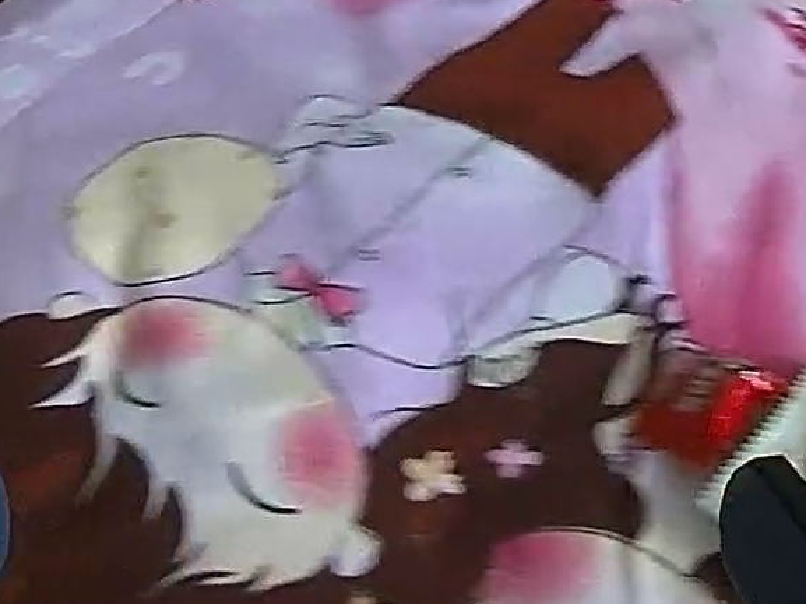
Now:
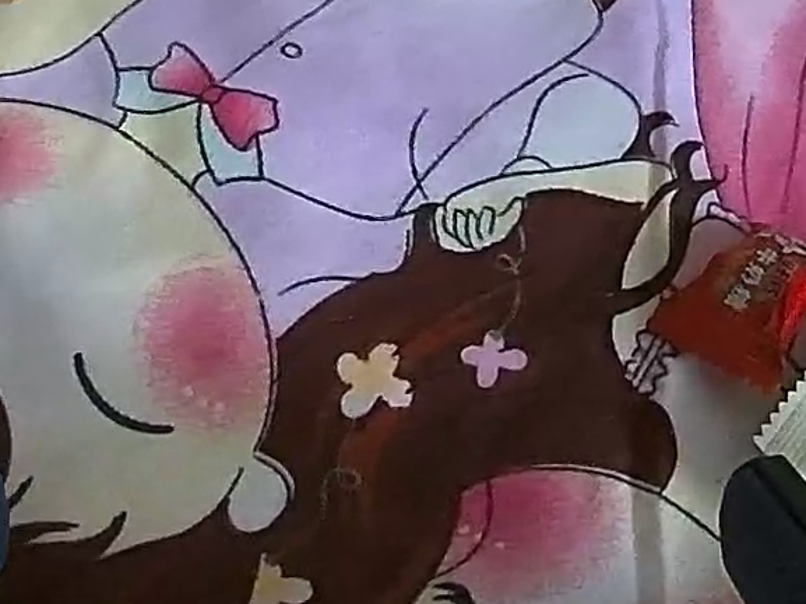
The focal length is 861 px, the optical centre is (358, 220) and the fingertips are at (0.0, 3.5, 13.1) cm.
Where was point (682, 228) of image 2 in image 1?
[655, 358]
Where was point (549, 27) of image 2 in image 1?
[555, 218]
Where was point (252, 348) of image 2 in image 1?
[350, 457]
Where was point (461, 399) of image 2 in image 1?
[494, 486]
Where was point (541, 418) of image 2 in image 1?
[549, 496]
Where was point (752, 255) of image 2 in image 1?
[701, 374]
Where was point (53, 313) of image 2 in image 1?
[214, 438]
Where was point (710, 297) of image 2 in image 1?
[674, 406]
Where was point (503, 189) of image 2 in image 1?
[521, 341]
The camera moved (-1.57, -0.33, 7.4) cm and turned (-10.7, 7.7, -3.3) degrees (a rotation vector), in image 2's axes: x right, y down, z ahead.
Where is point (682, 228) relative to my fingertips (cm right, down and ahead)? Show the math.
Same point in image 1: (655, 358)
Lens distortion: noticeable, but triangulation still works here
With the camera's turn undone = (655, 358) rotated by (10.7, -7.7, 3.3) degrees = (524, 207)
Shift in x = 524 - 682 = -158 px
Pixels from centre = 524 - 358 = 166 px
Depth = (focal length * move right - pixels from centre * move ahead) / shift = (861 * (-1.57) - 166 * 7.4) / (-158) = (-1351.77 - 1228.4) / (-158) = -2580.17 / (-158) = 16.3 cm
Right of the camera: about 6.5 cm
Down from the camera: about 0.2 cm
Offset = (right, down, depth) - fingertips = (6.5, 0.2, 16.3) - (0.0, 3.5, 13.1) = (6.5, -3.3, 3.2) cm
Is that point where the fingertips would close? no
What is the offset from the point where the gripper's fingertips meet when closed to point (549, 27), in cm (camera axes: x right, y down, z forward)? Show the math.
Same point in image 1: (555, 218)
Lens distortion: small
With the camera's turn undone = (555, 218) rotated by (10.7, -7.7, 3.3) degrees = (443, 65)
Shift in x = 443 - 549 = -106 px
Pixels from centre = 443 - 358 = 85 px
Depth = (focal length * move right - pixels from centre * move ahead) / shift = (861 * (-1.57) - 85 * 7.4) / (-106) = (-1351.77 - 629) / (-106) = -1980.77 / (-106) = 18.7 cm
Right of the camera: about 4.3 cm
Down from the camera: about -4.4 cm
Offset = (right, down, depth) - fingertips = (4.3, -4.4, 18.7) - (0.0, 3.5, 13.1) = (4.3, -7.9, 5.6) cm
Is that point where the fingertips would close? no
